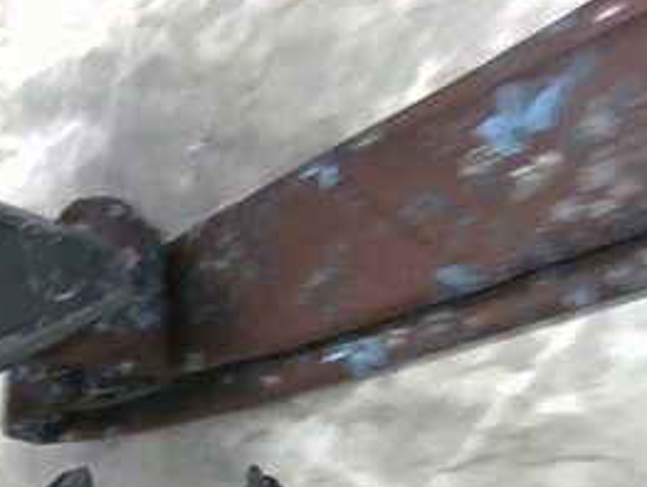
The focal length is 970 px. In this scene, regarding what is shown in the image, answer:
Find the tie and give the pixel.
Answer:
[576, 189]

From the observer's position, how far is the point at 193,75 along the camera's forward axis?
0.231m

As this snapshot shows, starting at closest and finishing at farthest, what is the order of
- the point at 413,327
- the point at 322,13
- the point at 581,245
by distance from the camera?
the point at 581,245, the point at 413,327, the point at 322,13

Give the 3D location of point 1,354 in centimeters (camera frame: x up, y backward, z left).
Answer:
(-1.9, -16.3, 5.6)

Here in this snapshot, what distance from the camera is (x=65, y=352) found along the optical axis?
199mm

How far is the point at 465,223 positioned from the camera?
168 mm

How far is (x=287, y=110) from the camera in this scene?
211mm

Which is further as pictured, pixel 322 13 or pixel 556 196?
pixel 322 13

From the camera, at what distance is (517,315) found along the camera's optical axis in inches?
6.62

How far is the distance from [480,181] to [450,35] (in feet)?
0.119

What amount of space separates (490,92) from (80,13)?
13.5 centimetres

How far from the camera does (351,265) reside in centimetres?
18.2

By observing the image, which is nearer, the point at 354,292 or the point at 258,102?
the point at 354,292

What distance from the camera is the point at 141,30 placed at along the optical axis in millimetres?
245

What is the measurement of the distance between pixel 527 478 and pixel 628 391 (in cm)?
2.2

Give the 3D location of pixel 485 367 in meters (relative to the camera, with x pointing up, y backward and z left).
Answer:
(-0.022, -0.172, -0.028)

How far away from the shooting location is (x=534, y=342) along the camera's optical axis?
0.168m

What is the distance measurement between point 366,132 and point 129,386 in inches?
2.89
